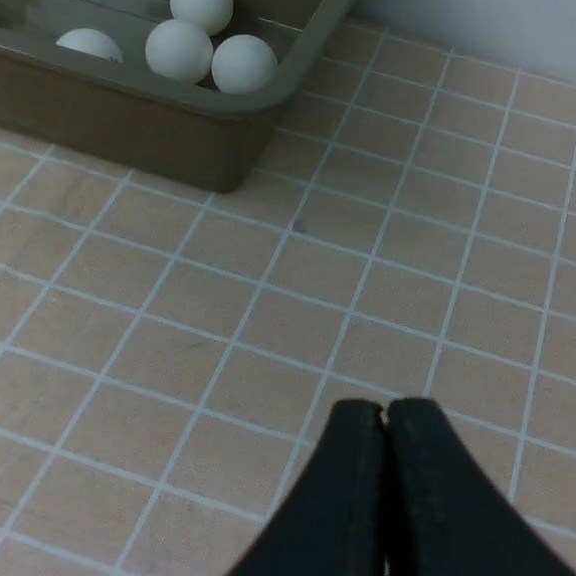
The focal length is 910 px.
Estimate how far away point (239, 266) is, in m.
0.472
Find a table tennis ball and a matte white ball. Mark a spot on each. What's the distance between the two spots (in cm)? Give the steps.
Table tennis ball: pixel (180, 49), depth ≈ 54.8 cm
Matte white ball: pixel (242, 66), depth ≈ 54.3 cm
Gap in the image plane ≈ 4.0 cm
Depth gap = 54.8 - 54.3 = 0.5 cm
Distance = √(gap in the image plane² + depth gap²) = √(4.0² + 0.5²) = 4.0 cm
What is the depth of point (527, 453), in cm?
41.7
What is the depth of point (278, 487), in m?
0.392
